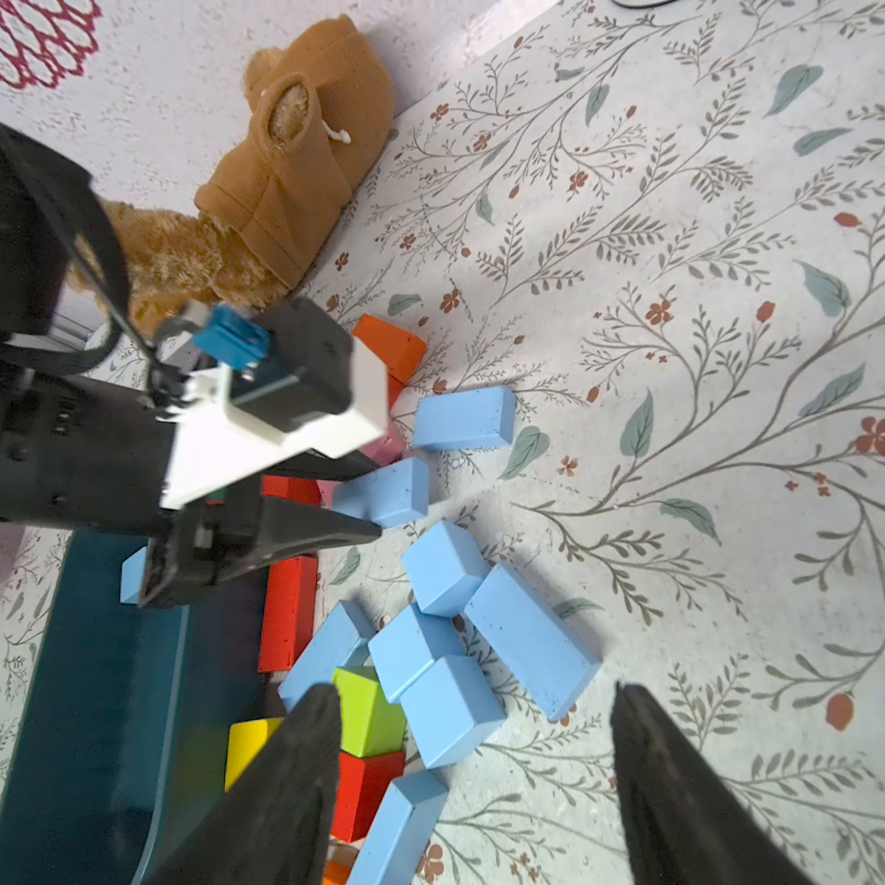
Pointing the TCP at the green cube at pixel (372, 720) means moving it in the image down.
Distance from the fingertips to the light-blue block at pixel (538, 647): 0.128 meters.
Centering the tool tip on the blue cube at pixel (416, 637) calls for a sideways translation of 0.030 meters to the left.
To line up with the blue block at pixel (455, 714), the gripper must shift left.
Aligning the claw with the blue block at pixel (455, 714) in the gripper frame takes 0.011 meters to the left and 0.104 meters down.
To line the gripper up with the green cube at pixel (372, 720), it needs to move 0.051 meters to the left.
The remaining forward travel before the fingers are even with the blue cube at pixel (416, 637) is 0.104 meters.
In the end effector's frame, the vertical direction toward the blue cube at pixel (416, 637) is down.
